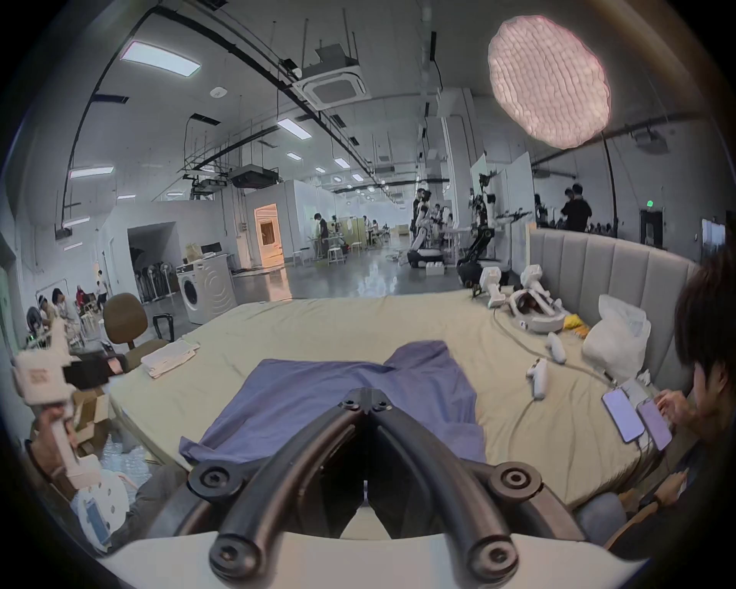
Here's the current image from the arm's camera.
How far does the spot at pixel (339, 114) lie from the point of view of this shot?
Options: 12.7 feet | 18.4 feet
18.4 feet
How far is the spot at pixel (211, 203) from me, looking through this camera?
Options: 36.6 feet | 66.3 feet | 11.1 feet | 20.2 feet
20.2 feet
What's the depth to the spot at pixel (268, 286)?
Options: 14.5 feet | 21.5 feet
14.5 feet
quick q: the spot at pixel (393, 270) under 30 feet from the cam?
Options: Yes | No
Yes
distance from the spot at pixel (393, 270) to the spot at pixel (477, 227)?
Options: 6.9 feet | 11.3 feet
6.9 feet
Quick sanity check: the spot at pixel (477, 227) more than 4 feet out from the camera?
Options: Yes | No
Yes
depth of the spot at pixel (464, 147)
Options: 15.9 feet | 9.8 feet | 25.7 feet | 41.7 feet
15.9 feet
